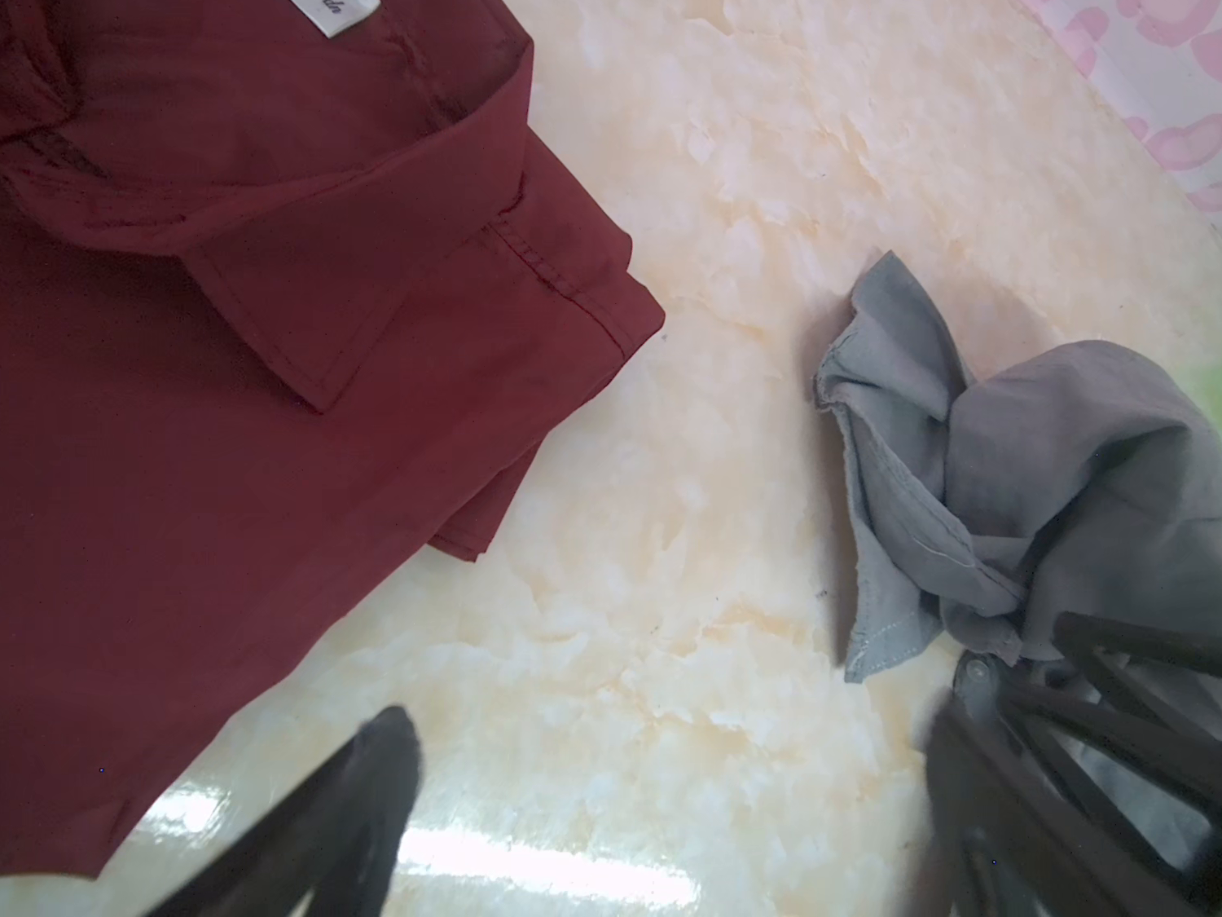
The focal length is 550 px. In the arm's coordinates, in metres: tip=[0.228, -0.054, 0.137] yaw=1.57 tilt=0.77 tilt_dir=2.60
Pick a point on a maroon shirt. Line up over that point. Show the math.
Maroon shirt: at (271, 293)
Going straight down, the gripper lands at: (508, 627)
Gap right in the picture ≈ -0.079 m
Gap up in the picture ≈ 0.097 m
Picture right, in the arm's axes = (cos(yaw), sin(yaw)) = (cos(1.57), sin(1.57)) = (0.001, 1.000)
Picture up, in the arm's axes = (-sin(yaw), cos(yaw)) = (-1.000, 0.001)
Move = gap right × picture right + gap up × picture up = -0.079 × (0.001, 1.000) + 0.097 × (-1.000, 0.001) = (-0.097, -0.079) m
Goal = tip + move = (0.228, -0.054) + (-0.097, -0.079) = (0.131, -0.133) m
Distance to move = √((-0.097)² + (-0.079)²) = 0.125 m
Lined up to begin with (within 0.02 m)? 0.125 ≥ 0.02, so no
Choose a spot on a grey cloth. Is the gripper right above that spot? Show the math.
Grey cloth: at (1042, 491)
Going straight down, the gripper lands at: (508, 627)
Gap right in the picture ≈ 0.234 m
Gap up in the picture ≈ 0.050 m
Picture right, in the arm's axes = (cos(yaw), sin(yaw)) = (cos(1.57), sin(1.57)) = (0.001, 1.000)
Picture up, in the arm's axes = (-sin(yaw), cos(yaw)) = (-1.000, 0.001)
Move = gap right × picture right + gap up × picture up = 0.234 × (0.001, 1.000) + 0.050 × (-1.000, 0.001) = (-0.050, 0.234) m
Goal = tip + move = (0.228, -0.054) + (-0.050, 0.234) = (0.178, 0.180) m
Distance to move = √((-0.050)² + 0.234²) = 0.239 m
Lined up (within 0.02 m)? 0.239 ≥ 0.02, so no
